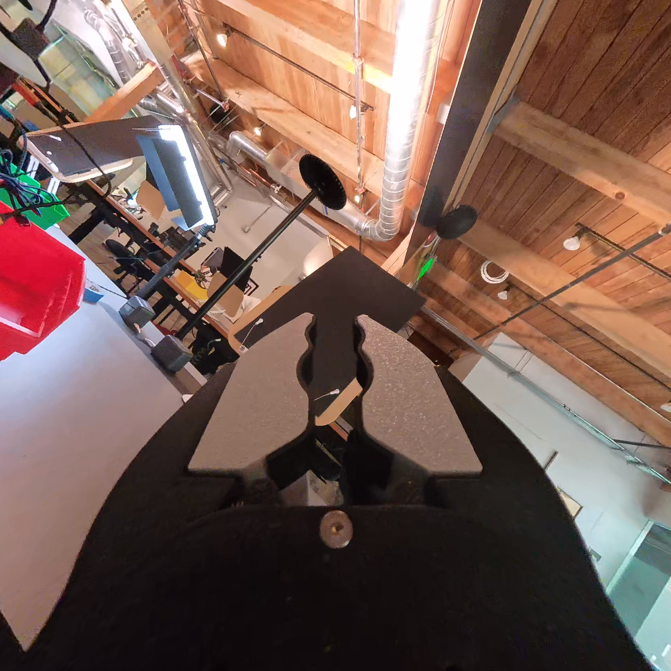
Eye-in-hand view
Comparing the point at (662, 119) with the point at (64, 66), the object at greater depth is the point at (64, 66).
Seen from the camera, the point at (605, 373) lies at a depth of 3.84 m.
Along the camera's viewing axis, the point at (223, 141) is 4.83 m out.
Of the point at (438, 163) and the point at (623, 618), nearest the camera position is the point at (438, 163).
